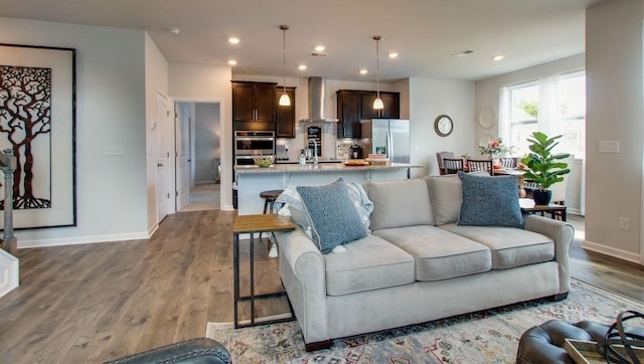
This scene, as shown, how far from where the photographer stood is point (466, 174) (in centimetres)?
295

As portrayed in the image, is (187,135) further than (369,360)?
Yes

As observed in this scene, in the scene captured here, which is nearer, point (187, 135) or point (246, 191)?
point (246, 191)

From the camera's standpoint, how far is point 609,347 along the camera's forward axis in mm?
1086

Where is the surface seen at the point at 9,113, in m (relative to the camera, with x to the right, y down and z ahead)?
(-3.51, -0.77, 3.89)

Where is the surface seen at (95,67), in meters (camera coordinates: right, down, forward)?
(-2.76, -1.39, 4.22)

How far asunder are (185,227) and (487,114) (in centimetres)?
645

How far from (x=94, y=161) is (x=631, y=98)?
234 inches

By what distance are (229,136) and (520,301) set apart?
5283 millimetres

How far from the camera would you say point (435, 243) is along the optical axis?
227cm

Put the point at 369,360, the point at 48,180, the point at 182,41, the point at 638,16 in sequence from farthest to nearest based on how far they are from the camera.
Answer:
the point at 182,41 > the point at 48,180 > the point at 638,16 > the point at 369,360

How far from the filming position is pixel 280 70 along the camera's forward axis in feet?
21.4

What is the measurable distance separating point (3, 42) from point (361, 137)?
568 cm

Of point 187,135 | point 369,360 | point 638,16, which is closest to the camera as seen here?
point 369,360

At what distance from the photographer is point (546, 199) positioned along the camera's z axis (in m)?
3.45

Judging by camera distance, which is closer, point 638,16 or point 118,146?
point 638,16

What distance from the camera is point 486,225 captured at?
8.94 ft

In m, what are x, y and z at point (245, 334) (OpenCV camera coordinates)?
(-0.47, 0.93, 2.12)

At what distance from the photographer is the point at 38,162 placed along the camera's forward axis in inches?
158

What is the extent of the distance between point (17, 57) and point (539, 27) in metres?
6.27

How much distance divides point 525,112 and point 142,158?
6773mm

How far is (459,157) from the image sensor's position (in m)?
7.80

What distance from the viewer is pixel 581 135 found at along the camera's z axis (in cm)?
580
